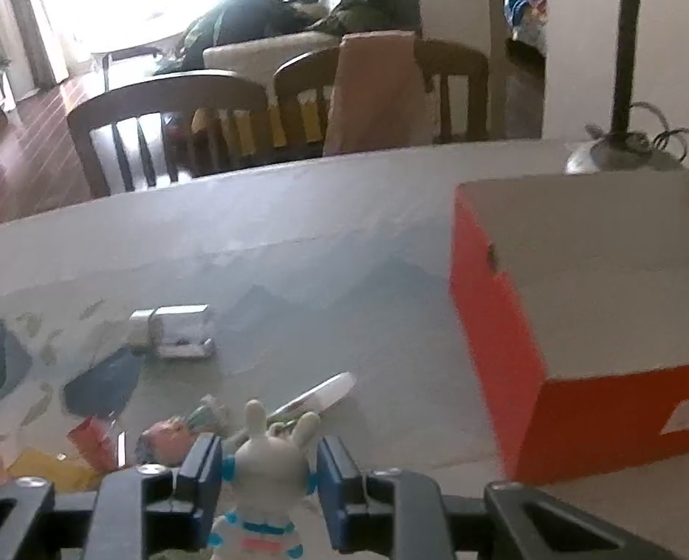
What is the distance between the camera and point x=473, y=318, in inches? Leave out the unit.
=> 15.4
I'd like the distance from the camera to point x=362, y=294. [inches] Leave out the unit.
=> 18.6
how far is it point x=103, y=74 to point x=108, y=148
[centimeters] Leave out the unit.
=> 242.8
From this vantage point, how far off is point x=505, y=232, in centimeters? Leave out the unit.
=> 42.6
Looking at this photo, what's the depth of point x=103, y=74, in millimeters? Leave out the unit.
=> 3040
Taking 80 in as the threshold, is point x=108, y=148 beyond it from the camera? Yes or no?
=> No
